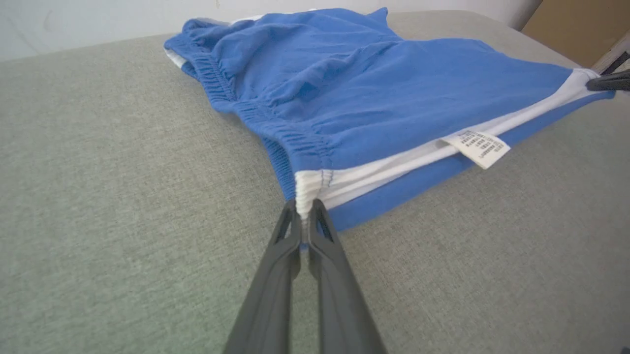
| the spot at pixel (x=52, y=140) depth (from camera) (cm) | 15.3 |
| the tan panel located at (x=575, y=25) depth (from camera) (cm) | 69.1 |
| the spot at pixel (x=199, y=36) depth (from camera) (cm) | 18.9 |
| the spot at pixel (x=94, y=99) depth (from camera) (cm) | 18.2 |
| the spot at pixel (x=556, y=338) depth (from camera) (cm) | 13.3 |
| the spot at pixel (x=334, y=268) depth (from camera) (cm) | 7.0 |
